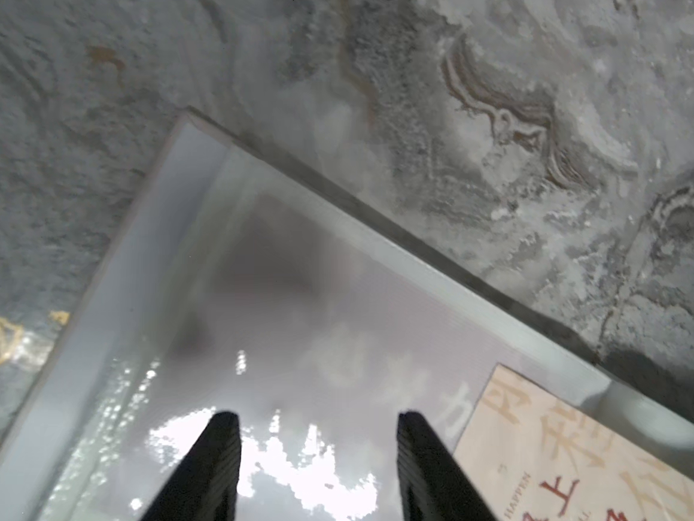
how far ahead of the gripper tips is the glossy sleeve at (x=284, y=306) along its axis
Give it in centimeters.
3.3

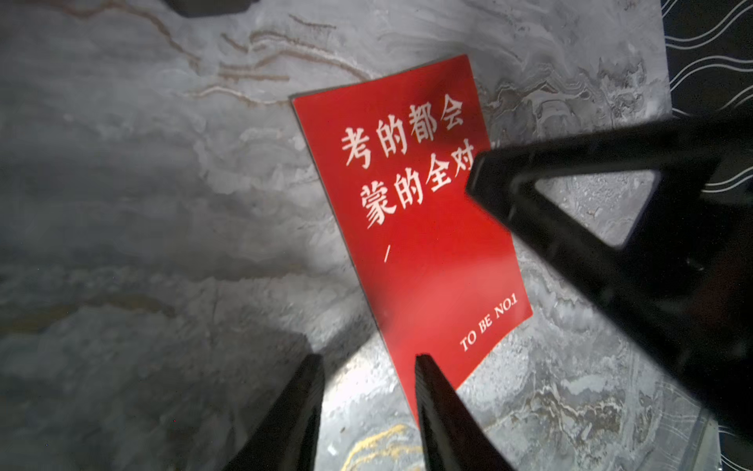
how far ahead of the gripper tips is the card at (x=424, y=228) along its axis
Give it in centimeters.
4.7

